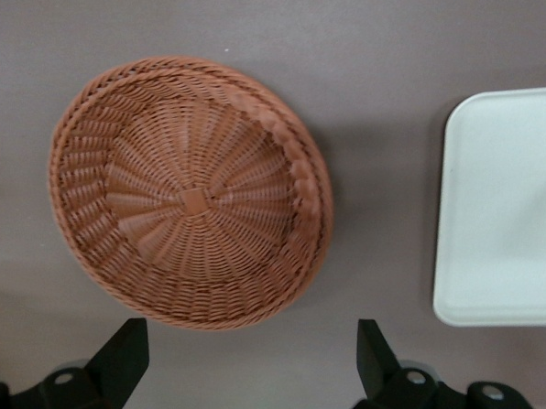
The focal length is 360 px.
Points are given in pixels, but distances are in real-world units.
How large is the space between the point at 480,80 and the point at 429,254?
18.9cm

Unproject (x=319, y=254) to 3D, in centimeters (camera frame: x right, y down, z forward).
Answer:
(4.6, 5.0, 35.4)

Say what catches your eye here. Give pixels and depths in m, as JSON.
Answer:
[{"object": "reddish-brown basket", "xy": [183, 205], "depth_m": 0.401}]

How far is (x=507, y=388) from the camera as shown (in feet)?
0.305

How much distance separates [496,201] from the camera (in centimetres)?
36.8

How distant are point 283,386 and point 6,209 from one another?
0.433 meters

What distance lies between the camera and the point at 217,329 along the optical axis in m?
0.407

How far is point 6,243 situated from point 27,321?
0.125 m

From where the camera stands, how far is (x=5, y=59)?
0.385 m

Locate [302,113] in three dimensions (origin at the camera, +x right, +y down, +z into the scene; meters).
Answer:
(0.031, -0.093, 0.365)

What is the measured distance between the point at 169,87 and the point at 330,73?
0.509 ft

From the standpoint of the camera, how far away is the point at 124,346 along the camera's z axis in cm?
12.6

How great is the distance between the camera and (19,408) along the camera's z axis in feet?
0.327

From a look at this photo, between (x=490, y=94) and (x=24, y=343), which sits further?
(x=24, y=343)

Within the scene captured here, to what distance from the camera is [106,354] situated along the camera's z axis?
0.119 meters

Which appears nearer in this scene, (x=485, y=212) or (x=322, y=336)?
(x=485, y=212)

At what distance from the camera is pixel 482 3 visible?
1.024ft
